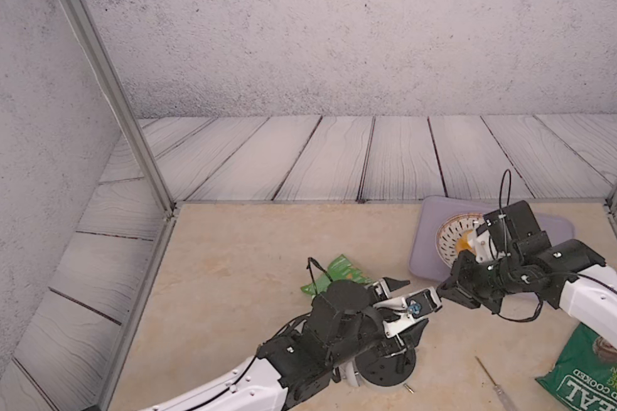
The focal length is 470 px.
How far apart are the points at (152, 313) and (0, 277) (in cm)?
35.2
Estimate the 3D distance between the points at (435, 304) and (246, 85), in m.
0.665
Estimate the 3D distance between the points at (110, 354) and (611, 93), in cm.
122.3
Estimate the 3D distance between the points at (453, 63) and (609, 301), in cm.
63.6
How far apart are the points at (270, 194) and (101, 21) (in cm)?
52.7
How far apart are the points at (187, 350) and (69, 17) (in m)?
0.670
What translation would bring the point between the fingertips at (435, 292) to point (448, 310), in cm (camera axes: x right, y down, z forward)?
1.7, 2.6, -3.4
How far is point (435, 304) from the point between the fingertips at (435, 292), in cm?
17.0
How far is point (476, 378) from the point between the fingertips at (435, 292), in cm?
23.0
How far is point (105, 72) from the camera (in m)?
0.960
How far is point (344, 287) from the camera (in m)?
0.606
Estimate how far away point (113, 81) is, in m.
0.990
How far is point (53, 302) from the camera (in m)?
0.827
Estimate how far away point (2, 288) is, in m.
0.710
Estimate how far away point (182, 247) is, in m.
1.159
